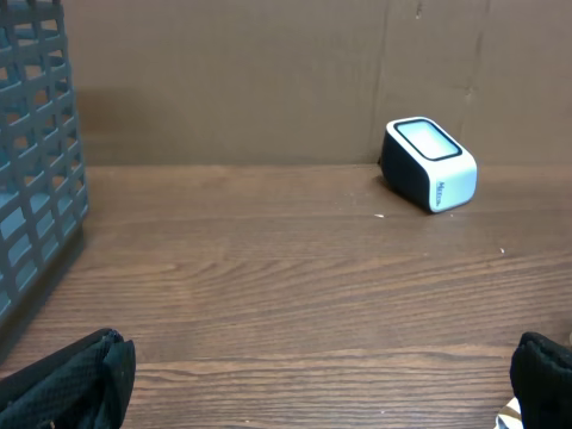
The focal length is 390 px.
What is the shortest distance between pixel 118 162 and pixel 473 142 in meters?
0.567

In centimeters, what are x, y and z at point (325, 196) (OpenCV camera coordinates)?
(5.5, -2.5, 52.5)

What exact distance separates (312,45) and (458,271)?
1.181 feet

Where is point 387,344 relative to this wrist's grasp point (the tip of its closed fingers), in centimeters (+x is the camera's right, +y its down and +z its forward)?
(7.6, 7.0, 20.9)

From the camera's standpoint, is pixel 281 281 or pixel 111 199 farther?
pixel 111 199

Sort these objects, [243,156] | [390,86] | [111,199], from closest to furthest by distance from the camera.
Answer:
[111,199] → [390,86] → [243,156]

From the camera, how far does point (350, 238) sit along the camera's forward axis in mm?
435

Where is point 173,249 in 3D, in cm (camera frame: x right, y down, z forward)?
(-11.9, 3.7, 41.9)

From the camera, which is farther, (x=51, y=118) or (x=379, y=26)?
(x=379, y=26)

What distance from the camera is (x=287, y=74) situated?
22.00 inches

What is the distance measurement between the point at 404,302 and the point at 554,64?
0.471 m

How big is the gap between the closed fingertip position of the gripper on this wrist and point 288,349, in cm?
22.0

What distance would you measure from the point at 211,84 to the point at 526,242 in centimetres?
46.3

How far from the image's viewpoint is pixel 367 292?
358 millimetres

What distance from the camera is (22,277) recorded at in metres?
0.294

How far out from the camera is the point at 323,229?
453mm

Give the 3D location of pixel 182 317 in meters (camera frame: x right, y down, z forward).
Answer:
(-0.087, 0.087, 0.334)

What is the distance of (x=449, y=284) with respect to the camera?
36.6cm

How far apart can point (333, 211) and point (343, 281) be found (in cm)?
13.6

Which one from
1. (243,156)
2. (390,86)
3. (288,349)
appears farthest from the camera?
(243,156)

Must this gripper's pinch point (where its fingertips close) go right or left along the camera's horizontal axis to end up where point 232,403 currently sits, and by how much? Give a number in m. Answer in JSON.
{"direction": "left", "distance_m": 0.042}

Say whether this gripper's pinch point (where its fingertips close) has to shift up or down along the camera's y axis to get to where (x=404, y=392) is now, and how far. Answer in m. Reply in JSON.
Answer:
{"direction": "down", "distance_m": 0.092}

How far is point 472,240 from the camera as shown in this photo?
1.414 ft

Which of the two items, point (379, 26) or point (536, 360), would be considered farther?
point (379, 26)

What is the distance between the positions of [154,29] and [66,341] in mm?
410

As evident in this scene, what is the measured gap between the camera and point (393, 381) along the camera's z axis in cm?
27.5

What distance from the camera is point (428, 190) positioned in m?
0.468
